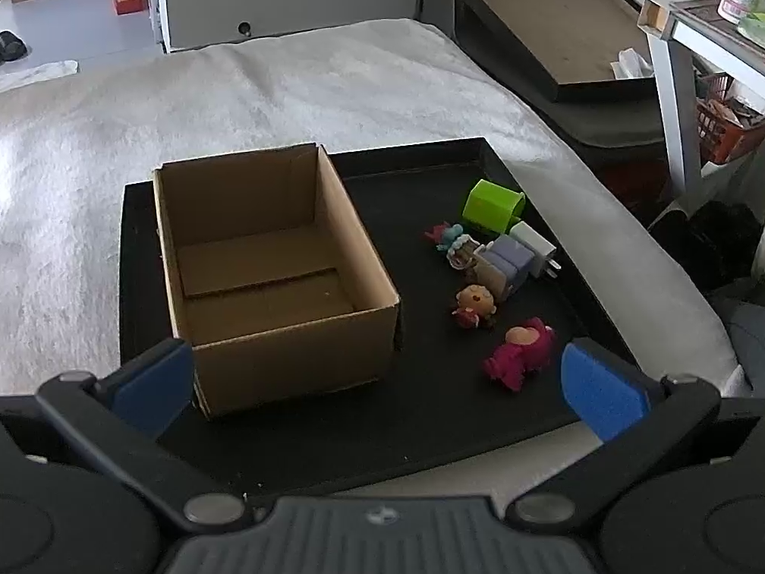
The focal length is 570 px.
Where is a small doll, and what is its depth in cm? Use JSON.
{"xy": [474, 304], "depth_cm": 46.6}
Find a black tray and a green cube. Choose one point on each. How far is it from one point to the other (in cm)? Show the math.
Black tray: at (432, 432), depth ≈ 39.5 cm
Green cube: at (495, 206), depth ≈ 53.2 cm
Offset across the image ≈ 18.2 cm
Depth offset = 53.2 − 39.5 = 13.7 cm
Total distance = √(offset across the image² + depth offset²) = √(18.2² + 13.7²) = 22.8 cm
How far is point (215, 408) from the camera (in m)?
0.361
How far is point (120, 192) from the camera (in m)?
0.585
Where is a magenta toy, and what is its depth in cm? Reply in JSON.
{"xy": [521, 352], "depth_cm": 42.9}
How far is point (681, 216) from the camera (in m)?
0.847
